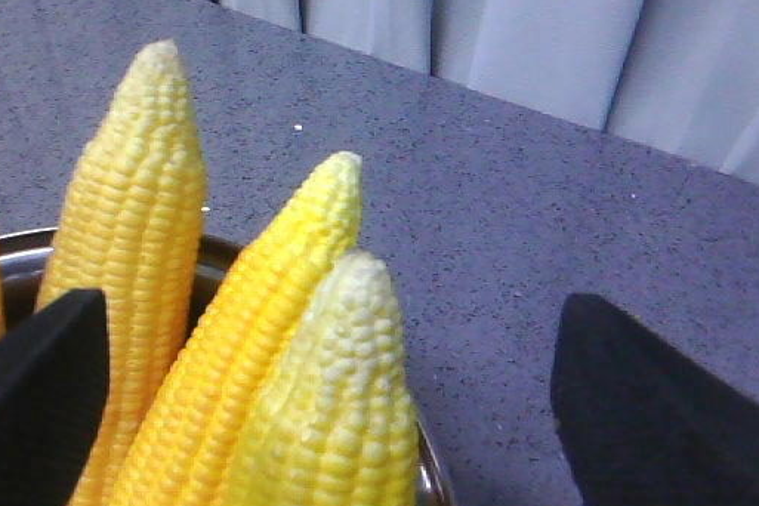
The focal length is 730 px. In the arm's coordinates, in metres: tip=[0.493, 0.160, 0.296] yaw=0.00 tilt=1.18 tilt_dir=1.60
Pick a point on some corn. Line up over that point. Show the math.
Corn: at (126, 240)
Going straight down, the gripper lands at: (346, 460)
Error right in the picture ~ -0.063 m
Error up in the picture ~ 0.069 m
Picture right, in the arm's axes = (cos(yaw), sin(yaw)) = (cos(0.00), sin(0.00)) = (1.000, 0.000)
Picture up, in the arm's axes = (-sin(yaw), cos(yaw)) = (0.000, 1.000)
Move = error right * picture right + error up * picture up = -0.063 * (1.000, 0.000) + 0.069 * (0.000, 1.000) = (-0.063, 0.069) m
Goal = tip + move = (0.493, 0.160) + (-0.063, 0.069) = (0.430, 0.229) m
Distance to move = sqrt((-0.063)**2 + 0.069**2) = 0.093 m
Lined up already (within 0.02 m)? 0.093 >= 0.02, so no
